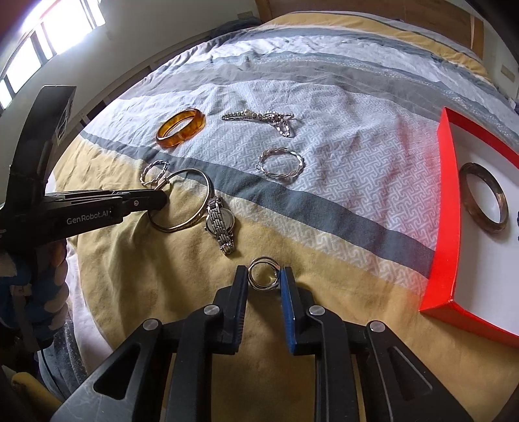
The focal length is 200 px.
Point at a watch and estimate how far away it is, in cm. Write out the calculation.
Location: (219, 221)
Opposite edges: (205, 225), (234, 225)
Size in pixels = 234 − 205 = 29 px
Physical size ≈ 2.2 cm
Depth = focal length × physical size ÷ size in pixels = 200 × 2.2 ÷ 29 = 15.2 cm
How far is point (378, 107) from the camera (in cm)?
18.3
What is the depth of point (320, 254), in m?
0.122
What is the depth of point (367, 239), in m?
0.121
